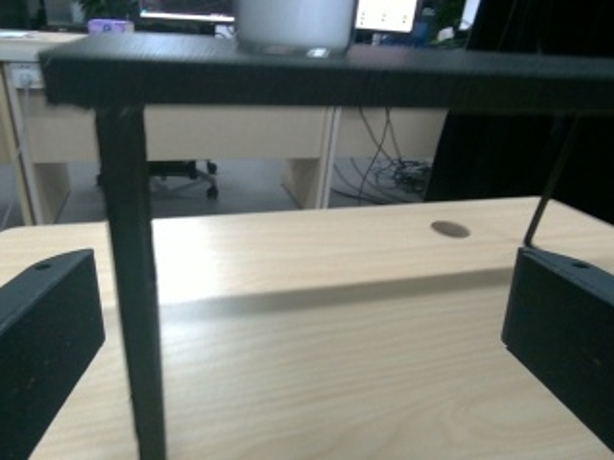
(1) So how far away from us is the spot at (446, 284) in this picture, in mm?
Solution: 404 mm
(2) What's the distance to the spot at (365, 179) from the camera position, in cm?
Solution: 221.9 cm
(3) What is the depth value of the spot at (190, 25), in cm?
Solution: 174.0 cm
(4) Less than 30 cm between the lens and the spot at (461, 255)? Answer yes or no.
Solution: no
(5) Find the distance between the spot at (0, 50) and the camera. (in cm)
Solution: 120.3 cm
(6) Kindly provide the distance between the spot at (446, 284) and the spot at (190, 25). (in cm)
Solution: 174.3 cm
